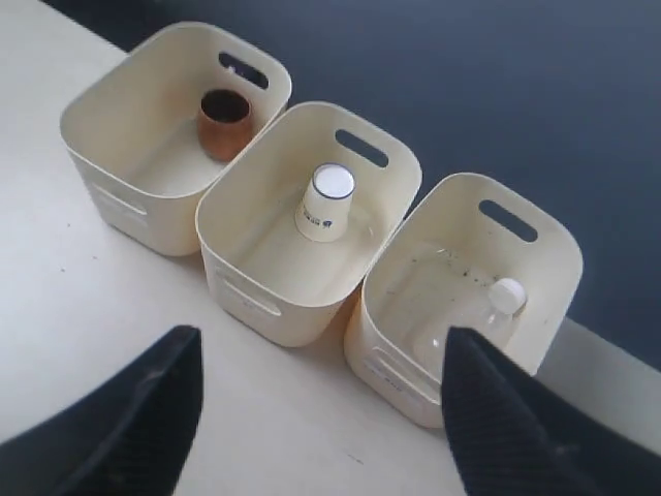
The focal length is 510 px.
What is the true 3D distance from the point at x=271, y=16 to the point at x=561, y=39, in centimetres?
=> Straight line: 53.7 cm.
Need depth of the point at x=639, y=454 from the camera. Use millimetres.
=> I'd say 70 mm.
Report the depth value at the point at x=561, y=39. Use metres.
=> About 0.731 m from the camera.
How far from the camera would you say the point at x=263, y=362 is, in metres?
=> Approximately 0.572 m.
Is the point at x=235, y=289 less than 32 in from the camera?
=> yes
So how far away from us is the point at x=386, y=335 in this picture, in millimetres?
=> About 613 mm from the camera.
